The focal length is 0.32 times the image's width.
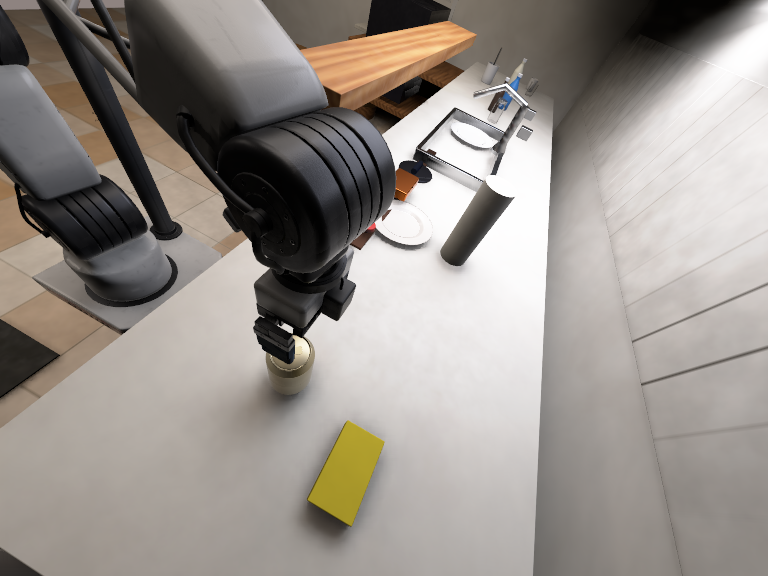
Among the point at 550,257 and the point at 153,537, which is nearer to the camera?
the point at 153,537

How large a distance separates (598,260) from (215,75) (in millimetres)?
1509

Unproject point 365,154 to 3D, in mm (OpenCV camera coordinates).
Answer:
(-12, -86, 175)

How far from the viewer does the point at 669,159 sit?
3.669 ft

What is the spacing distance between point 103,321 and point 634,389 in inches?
58.22

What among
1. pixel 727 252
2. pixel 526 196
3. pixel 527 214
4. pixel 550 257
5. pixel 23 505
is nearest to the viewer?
pixel 23 505

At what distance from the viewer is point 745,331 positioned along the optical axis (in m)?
0.60

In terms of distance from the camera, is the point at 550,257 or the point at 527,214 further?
the point at 550,257

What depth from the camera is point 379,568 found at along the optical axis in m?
0.42

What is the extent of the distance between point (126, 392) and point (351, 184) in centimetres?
57.1

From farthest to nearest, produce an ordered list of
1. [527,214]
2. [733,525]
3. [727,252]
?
[527,214]
[727,252]
[733,525]

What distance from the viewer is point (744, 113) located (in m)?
0.90

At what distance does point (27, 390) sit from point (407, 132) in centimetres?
200.1

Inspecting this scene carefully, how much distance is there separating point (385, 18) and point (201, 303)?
10.883ft

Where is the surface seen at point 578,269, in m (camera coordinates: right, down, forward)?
(0.952, -0.091, 1.331)

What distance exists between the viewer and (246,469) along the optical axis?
1.475 feet

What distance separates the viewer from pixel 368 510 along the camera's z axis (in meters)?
0.46

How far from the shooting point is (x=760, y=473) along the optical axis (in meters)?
0.48

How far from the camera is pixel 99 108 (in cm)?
60.3

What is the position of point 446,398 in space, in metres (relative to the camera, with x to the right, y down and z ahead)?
(0.141, 0.249, 0.614)

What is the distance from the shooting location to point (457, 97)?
75.06 inches

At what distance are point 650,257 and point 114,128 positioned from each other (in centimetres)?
162.0

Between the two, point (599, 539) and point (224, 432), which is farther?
point (599, 539)
